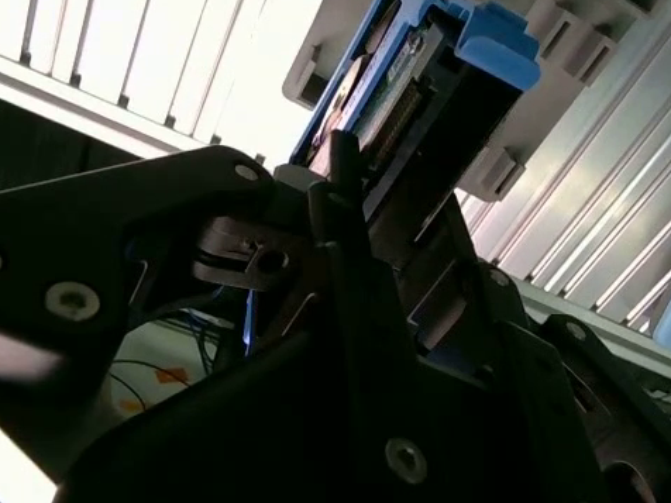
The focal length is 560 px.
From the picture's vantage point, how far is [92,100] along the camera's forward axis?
45.4 cm

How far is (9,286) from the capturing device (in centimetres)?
6.9

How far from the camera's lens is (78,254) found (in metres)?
0.077

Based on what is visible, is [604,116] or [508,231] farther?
[508,231]

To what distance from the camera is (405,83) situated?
0.462 feet

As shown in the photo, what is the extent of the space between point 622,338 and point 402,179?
1.705 feet

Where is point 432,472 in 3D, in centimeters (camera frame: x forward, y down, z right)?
(6.8, 2.7, 1.2)

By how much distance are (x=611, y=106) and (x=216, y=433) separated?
461 millimetres

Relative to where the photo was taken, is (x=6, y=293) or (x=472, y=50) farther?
(x=472, y=50)

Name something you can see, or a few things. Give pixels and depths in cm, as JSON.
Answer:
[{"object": "blue end handle", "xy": [489, 45], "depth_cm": 11.6}]

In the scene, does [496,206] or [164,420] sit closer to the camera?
[164,420]

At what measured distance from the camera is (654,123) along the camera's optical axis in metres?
0.445

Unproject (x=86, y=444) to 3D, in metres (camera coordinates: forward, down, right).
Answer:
(0.068, 0.023, -0.030)

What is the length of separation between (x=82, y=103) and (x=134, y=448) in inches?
17.97

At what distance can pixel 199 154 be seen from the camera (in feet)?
0.357

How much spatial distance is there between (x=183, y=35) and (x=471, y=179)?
0.254m

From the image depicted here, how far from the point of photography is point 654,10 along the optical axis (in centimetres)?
35.8

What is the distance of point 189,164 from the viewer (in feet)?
0.344
